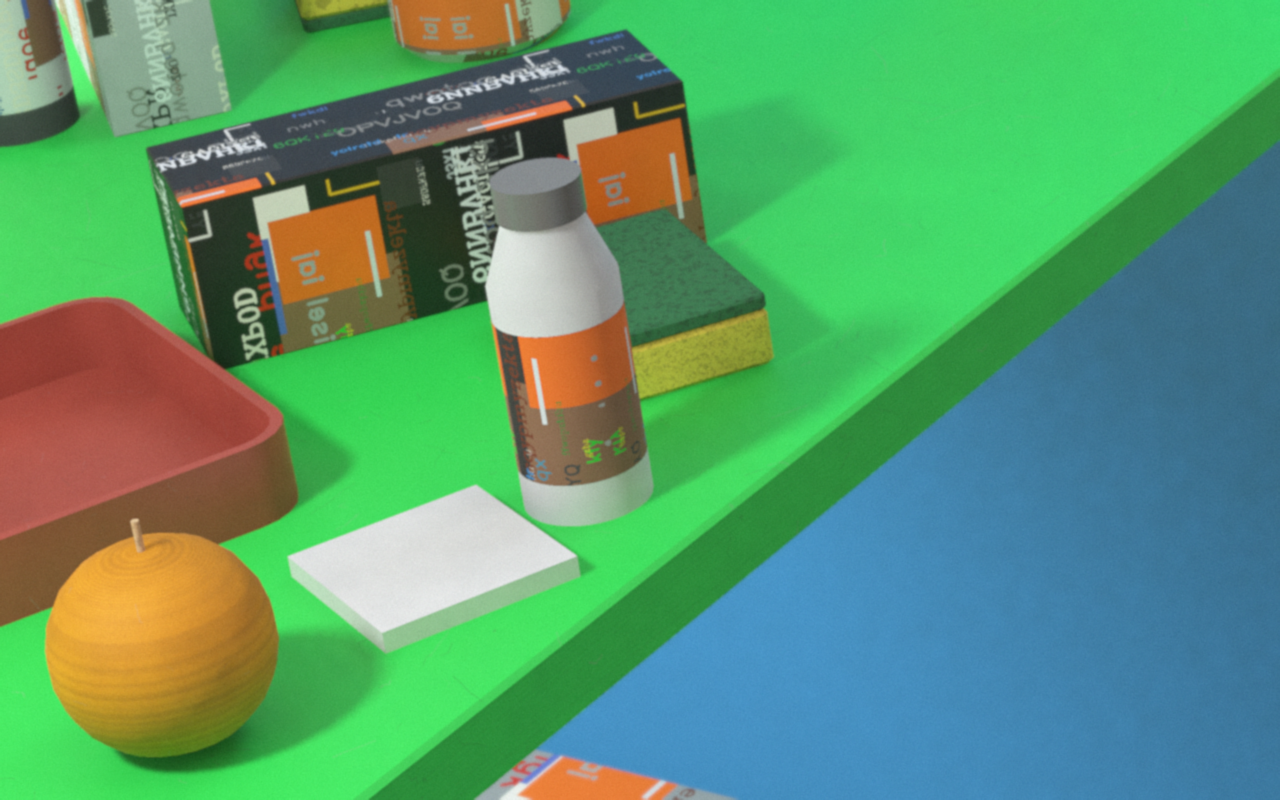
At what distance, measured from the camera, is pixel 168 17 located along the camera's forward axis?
165.5 centimetres

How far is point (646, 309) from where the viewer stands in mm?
1352

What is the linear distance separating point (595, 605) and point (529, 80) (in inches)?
12.22

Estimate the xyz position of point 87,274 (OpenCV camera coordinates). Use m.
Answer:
(-0.221, -0.050, 1.531)

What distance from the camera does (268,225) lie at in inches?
55.48

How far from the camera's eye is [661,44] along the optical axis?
167.8 centimetres

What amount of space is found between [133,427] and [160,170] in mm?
108

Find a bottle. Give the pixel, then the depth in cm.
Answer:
[564, 350], 124.0 cm

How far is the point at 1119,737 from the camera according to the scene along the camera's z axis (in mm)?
2465

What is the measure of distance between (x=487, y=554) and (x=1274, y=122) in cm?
46.1

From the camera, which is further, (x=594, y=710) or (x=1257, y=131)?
(x=594, y=710)

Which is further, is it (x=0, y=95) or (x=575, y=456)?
(x=0, y=95)

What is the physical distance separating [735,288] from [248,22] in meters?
0.499

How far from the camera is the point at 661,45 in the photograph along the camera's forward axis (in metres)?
1.676

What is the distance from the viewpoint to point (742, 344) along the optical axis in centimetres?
135.3

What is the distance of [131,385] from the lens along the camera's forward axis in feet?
4.651

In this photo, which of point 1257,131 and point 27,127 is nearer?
point 1257,131

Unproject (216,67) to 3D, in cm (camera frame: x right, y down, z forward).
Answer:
(-18.5, -14.5, 166.9)

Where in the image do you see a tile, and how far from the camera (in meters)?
(433, 568), 1.238 meters
